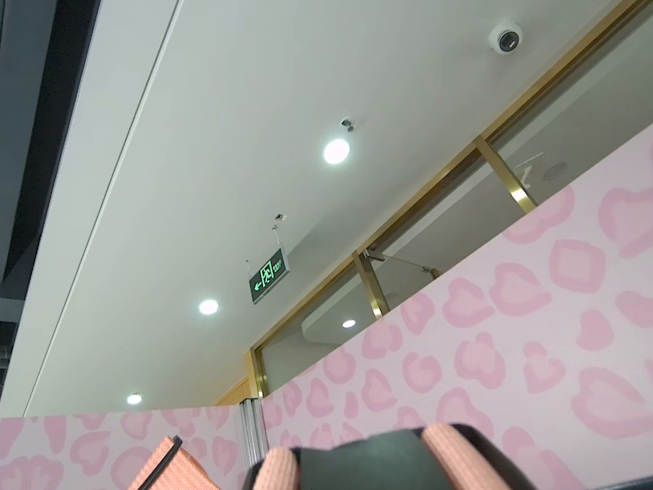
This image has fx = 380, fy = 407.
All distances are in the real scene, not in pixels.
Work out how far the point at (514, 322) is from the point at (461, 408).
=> roughly 13.4 cm
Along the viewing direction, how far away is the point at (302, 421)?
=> roughly 74.4 cm
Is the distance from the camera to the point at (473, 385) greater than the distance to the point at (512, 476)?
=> yes
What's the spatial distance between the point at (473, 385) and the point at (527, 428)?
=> roughly 7.8 cm
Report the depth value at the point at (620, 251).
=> roughly 52.6 cm
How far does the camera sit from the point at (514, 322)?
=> roughly 57.2 cm
